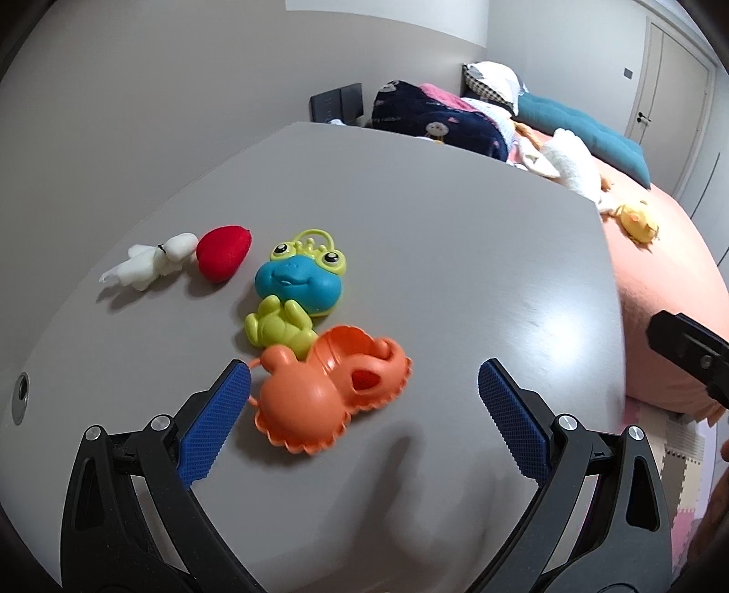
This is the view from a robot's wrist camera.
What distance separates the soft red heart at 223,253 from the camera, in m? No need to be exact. 0.18 metres.
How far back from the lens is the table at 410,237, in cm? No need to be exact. 22 centimetres.
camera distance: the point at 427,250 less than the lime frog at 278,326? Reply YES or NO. NO.
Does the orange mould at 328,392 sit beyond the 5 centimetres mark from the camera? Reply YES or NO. YES.
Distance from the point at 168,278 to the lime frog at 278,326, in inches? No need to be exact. 5 inches.
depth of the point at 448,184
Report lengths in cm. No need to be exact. 27 centimetres.
